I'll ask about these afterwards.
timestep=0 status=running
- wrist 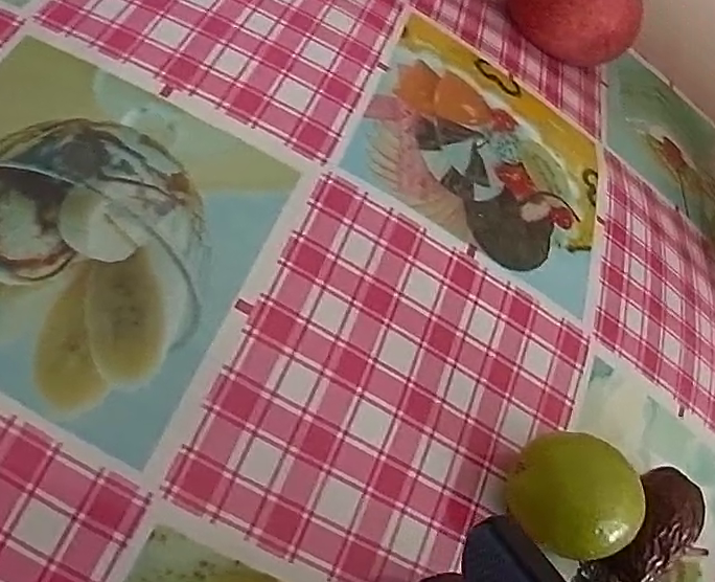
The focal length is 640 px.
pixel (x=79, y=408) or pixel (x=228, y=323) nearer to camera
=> pixel (x=79, y=408)
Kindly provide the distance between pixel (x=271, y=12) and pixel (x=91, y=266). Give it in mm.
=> 135 mm
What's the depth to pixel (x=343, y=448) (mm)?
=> 186 mm
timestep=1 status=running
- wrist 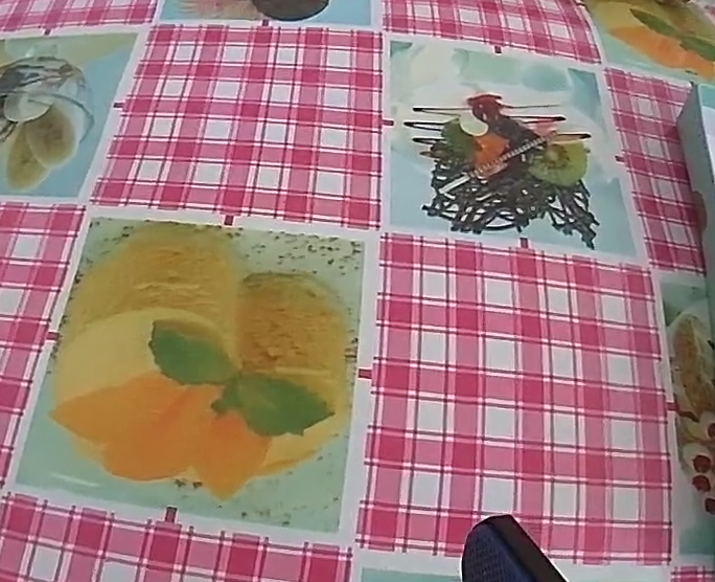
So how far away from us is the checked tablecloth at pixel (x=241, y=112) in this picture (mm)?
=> 287 mm
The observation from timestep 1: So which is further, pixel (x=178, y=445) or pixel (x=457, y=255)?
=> pixel (x=457, y=255)
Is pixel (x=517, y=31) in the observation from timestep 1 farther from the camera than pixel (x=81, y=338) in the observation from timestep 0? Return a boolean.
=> true
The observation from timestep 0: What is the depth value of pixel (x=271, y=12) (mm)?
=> 244 mm
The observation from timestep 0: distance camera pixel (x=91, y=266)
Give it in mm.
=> 174 mm
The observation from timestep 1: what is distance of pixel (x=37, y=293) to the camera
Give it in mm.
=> 231 mm
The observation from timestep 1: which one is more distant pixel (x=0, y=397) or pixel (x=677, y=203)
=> pixel (x=677, y=203)
